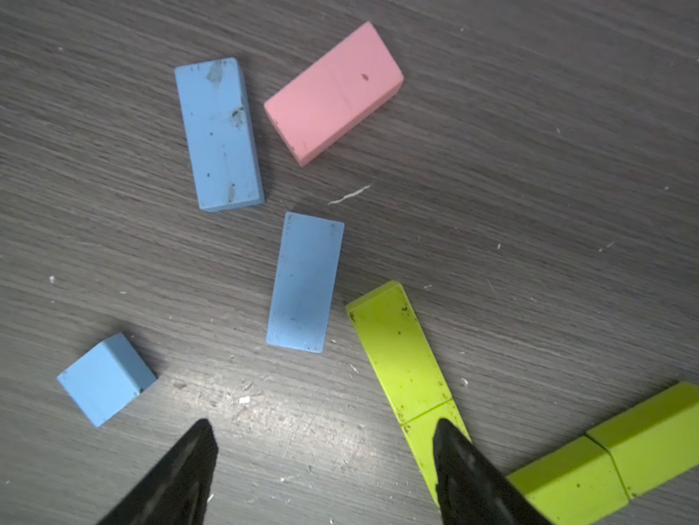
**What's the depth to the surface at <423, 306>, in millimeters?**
158 millimeters

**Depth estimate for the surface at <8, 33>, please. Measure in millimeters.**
133 millimeters

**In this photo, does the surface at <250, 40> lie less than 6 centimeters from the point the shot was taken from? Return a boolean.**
false

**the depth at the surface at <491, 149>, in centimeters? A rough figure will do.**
16 centimeters

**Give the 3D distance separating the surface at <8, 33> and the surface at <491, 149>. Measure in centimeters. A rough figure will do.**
25 centimeters

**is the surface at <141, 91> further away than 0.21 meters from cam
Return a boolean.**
false

